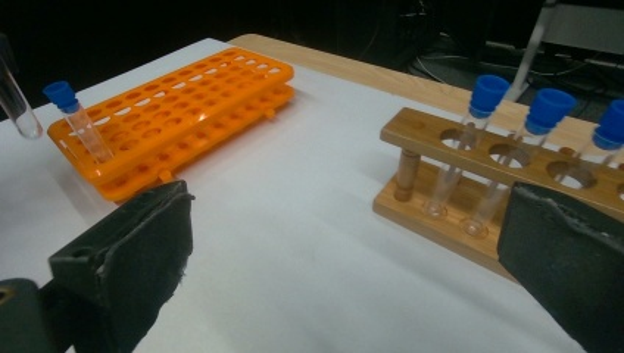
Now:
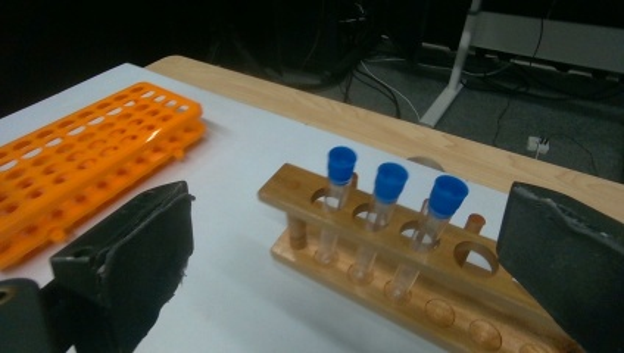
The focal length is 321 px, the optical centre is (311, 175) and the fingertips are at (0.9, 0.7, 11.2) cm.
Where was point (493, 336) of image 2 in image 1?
out of view
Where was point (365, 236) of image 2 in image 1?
[506, 170]
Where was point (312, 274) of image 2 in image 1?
[419, 225]
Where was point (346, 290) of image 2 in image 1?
[458, 242]
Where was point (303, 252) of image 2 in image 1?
[409, 204]
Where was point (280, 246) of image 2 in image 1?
[383, 197]
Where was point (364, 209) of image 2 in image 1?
[497, 151]
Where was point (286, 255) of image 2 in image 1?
[390, 206]
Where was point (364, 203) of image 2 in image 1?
[498, 144]
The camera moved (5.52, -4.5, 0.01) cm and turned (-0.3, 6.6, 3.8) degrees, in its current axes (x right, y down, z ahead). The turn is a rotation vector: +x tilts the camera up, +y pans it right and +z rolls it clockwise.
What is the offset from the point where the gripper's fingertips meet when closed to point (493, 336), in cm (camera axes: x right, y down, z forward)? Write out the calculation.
Match in image 1: out of view, so can't triangulate
Estimated depth ≈ 20.9 cm
Right of the camera ≈ 12.0 cm
Down from the camera ≈ 10.6 cm
From the fingertips = (right, down, depth) - fingertips = (12.0, 10.6, 20.9) - (0.9, 0.7, 11.2) = (11.1, 9.9, 9.7) cm
Between the fingers? no
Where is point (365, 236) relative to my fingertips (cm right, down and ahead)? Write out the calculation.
Match in image 1: (506, 170)
Lens distortion: small
Without the rotation = (506, 170) rotated by (0.3, -6.6, -3.8) degrees = (458, 158)
Shift in x = 458 - 365 = 93 px
Pixels from centre = 458 - 311 = 147 px
Depth = (focal length · move right - pixels from centre · move ahead) / shift = (321 · 5.52 - 147 · 0.01) / 93 = (1771.92 - 1.47) / 93 = 1770.45 / 93 = 19.0 cm
Right of the camera = (x - centre x) · depth / focal length = (365 - 311) · 19.0 / 321 = 3.2 cm
Down from the camera = (y - centre y) · depth / focal length = (236 - 175) · 19.0 / 321 = 3.6 cm
From the fingertips = (right, down, depth) - fingertips = (3.2, 3.6, 19.0) - (0.9, 0.7, 11.2) = (2.3, 2.9, 7.8) cm
Between the fingers? no
